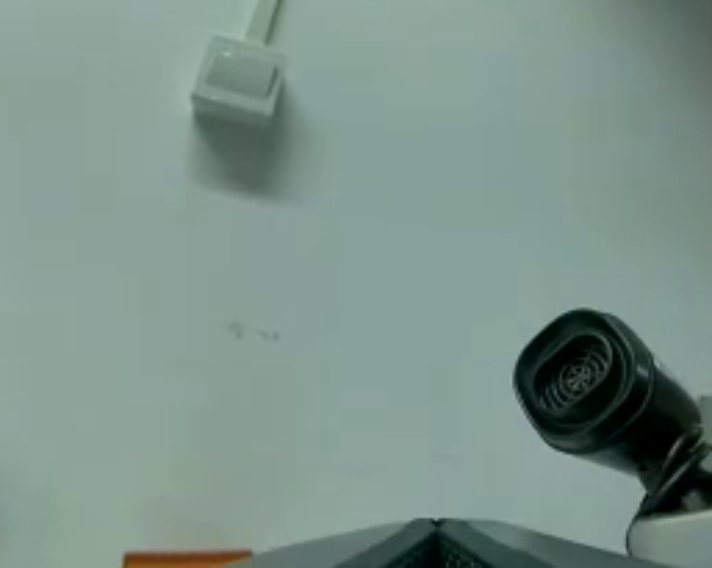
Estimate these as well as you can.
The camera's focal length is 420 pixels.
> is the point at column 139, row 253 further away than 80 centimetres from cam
No.
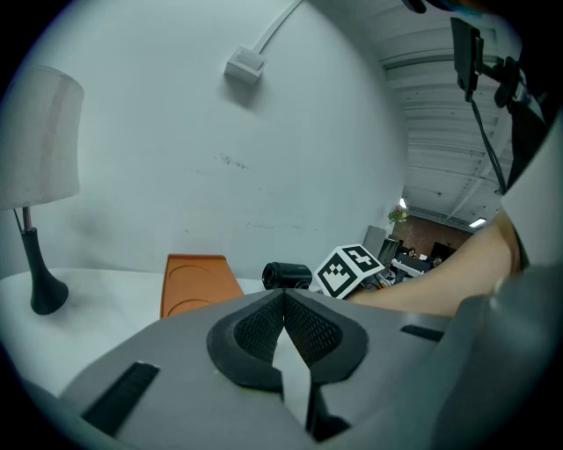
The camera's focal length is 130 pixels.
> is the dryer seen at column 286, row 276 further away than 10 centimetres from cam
Yes.
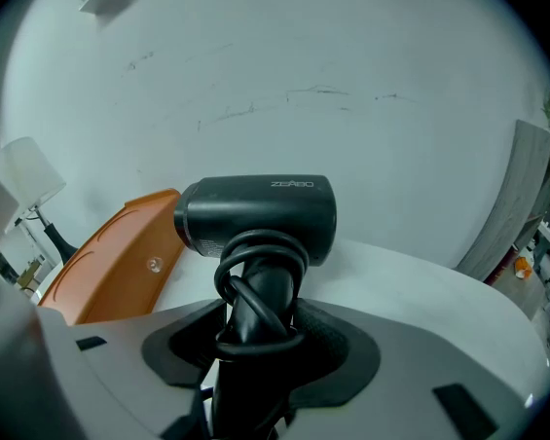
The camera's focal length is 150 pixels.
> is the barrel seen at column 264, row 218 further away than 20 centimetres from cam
No.
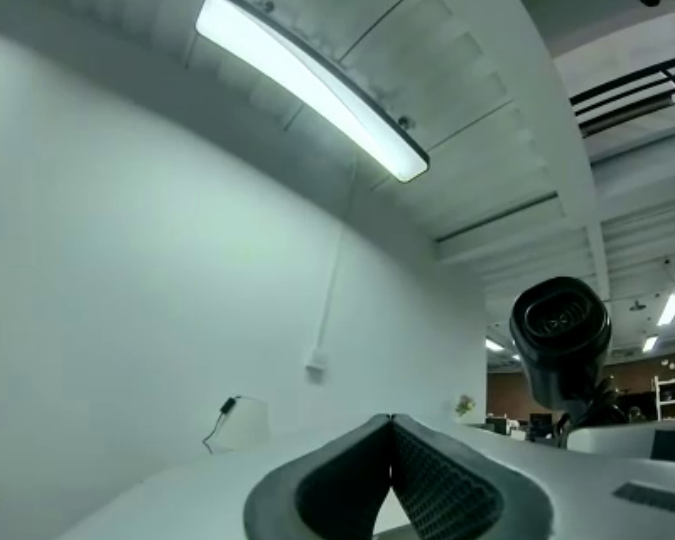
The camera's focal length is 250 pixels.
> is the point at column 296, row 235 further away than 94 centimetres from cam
Yes.
